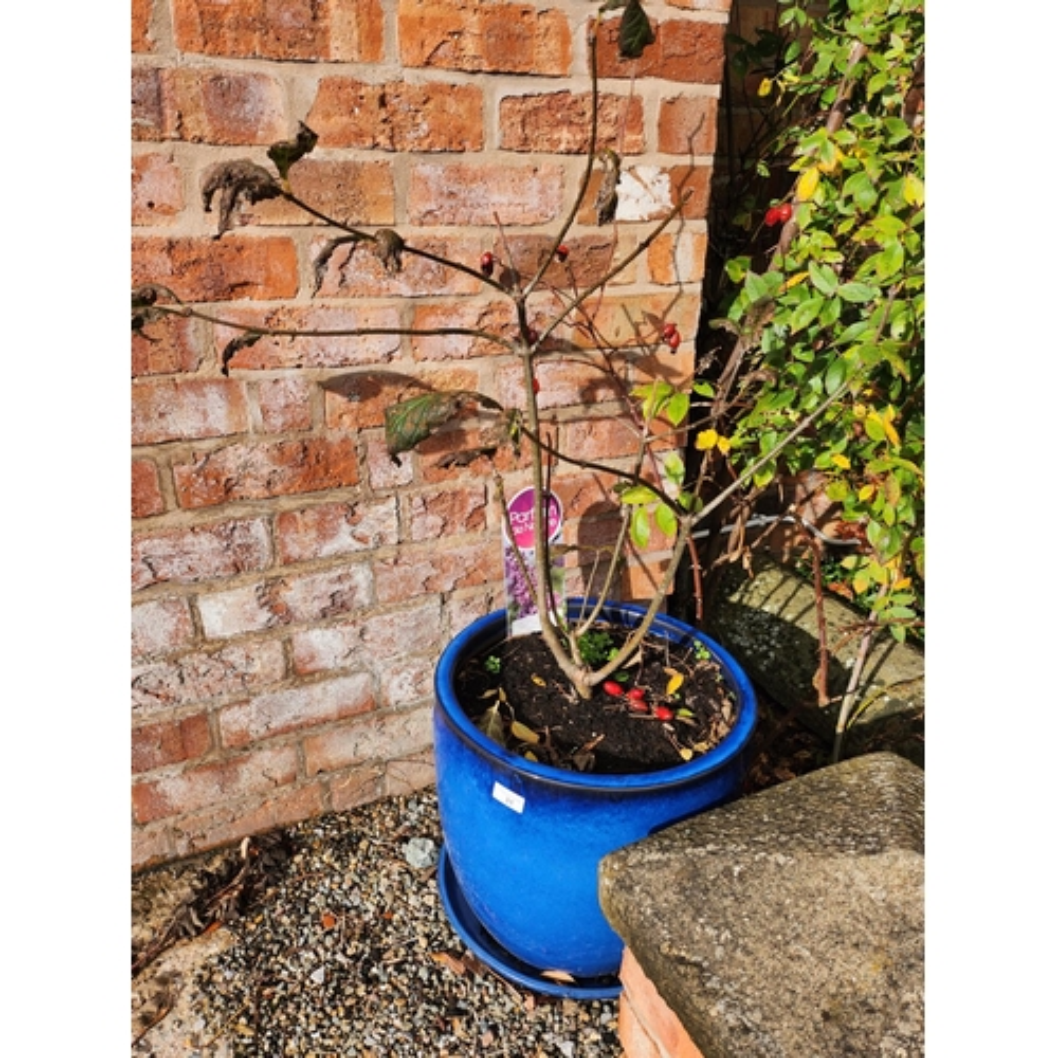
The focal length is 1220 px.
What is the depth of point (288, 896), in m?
1.53
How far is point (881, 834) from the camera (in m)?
1.22
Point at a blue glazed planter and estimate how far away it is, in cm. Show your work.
Position in the image: (557, 826)
Edge pixels: (481, 957), (671, 618)
Size in the image = √((671 - 481)² + (957 - 618)²) = 389 px
Physical size ≈ 41.6 cm
Depth = focal length × physical size / size in the image = 1220 × 41.6 / 389 = 130.5 cm
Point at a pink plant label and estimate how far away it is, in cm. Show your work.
Position in the image: (527, 557)
Edge pixels: (525, 633), (532, 489)
Size in the image = √((532 - 525)² + (633 - 489)²) = 144 px
Physical size ≈ 17.5 cm
Depth = focal length × physical size / size in the image = 1220 × 17.5 / 144 = 148.3 cm
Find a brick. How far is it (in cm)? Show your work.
Position in the image: (265, 470)
Edge pixels: (176, 483), (356, 458)
Size in the image = √((356 - 176)² + (483 - 458)²) = 182 px
Physical size ≈ 21.4 cm
Depth = focal length × physical size / size in the image = 1220 × 21.4 / 182 = 143.5 cm
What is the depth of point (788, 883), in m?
1.18
